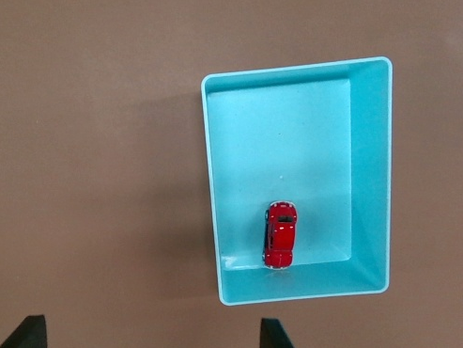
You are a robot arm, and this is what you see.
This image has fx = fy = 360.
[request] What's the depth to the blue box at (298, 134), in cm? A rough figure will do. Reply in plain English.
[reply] The camera is separated from the blue box at (298, 134) by 57 cm.
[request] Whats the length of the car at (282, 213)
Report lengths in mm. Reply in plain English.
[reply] Measured end to end, the car at (282, 213) is approximately 110 mm.
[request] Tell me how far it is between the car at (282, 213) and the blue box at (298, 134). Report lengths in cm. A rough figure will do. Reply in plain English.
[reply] The car at (282, 213) and the blue box at (298, 134) are 13 cm apart.
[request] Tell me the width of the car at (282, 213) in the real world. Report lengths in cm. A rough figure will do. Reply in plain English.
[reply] A grasp on the car at (282, 213) requires a jaw opening of about 4 cm.
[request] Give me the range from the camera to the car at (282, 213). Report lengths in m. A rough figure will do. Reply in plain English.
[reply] In camera coordinates, the car at (282, 213) has a depth of 0.57 m.
